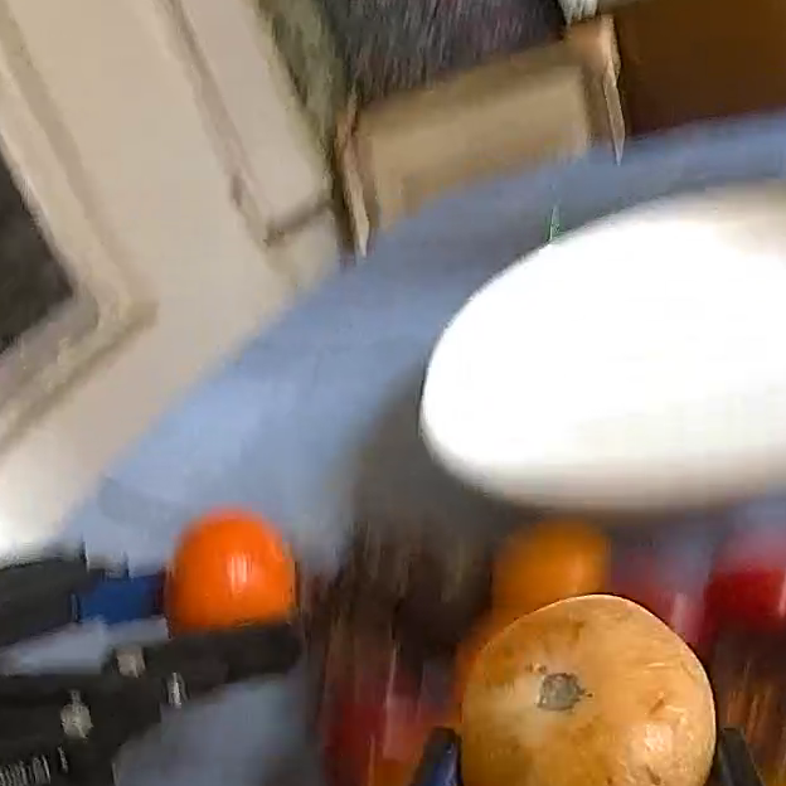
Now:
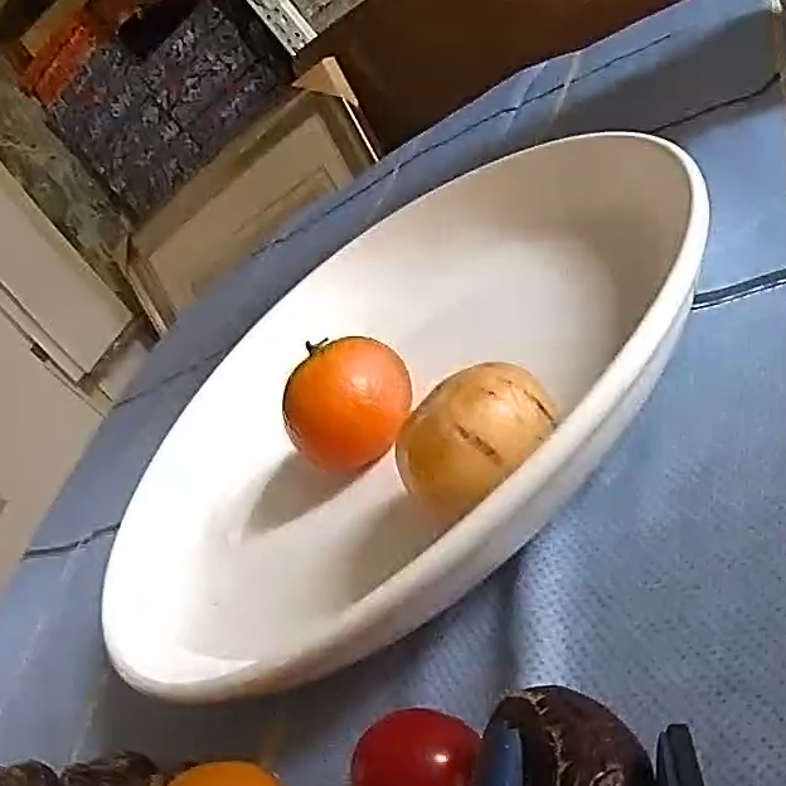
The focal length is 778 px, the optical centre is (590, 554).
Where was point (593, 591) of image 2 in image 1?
out of view
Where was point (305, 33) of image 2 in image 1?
[588, 0]
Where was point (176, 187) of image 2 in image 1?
[415, 88]
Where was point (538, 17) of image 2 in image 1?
out of view
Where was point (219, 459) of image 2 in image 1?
[530, 329]
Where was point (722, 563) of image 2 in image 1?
out of view
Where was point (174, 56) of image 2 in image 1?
out of view
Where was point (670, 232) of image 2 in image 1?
out of view
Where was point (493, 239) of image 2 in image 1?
out of view
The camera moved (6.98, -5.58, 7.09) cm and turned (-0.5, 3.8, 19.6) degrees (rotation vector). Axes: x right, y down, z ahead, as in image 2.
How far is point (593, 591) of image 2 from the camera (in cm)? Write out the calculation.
Same point in image 1: out of view, so can't triangulate
Estimated depth: about 17.8 cm
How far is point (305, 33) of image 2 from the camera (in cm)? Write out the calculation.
Same point in image 1: (588, 0)
Lens distortion: too large to triangulate
Estimated depth: about 101.4 cm
